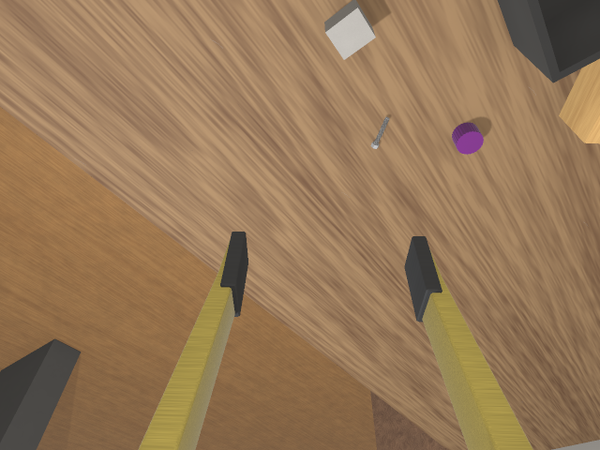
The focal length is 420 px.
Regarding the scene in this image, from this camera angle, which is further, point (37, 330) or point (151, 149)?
point (37, 330)

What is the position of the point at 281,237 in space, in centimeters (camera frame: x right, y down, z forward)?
(-2.0, 1.4, 46.0)

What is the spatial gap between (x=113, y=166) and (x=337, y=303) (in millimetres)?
308

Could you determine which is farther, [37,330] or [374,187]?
[37,330]

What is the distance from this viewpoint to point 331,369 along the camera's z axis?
6.920ft

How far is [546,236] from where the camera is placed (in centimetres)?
45.2

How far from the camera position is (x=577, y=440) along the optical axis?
806mm

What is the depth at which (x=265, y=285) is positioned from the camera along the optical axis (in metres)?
0.515

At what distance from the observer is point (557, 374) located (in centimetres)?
64.4

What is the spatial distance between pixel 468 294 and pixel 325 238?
204mm

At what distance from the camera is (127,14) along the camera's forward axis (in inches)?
12.22

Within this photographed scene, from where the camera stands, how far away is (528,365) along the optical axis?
24.70 inches

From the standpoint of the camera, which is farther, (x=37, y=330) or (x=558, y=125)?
(x=37, y=330)

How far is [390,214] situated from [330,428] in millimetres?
2498

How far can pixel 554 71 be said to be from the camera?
0.263 metres

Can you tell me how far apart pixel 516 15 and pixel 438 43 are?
0.059m

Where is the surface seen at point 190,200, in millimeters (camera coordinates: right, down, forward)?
(-112, -25, 427)

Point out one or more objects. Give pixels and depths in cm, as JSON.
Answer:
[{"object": "cap", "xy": [467, 138], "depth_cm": 35.6}, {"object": "block", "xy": [349, 29], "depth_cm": 29.2}, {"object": "bolt", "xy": [382, 129], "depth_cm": 36.5}]
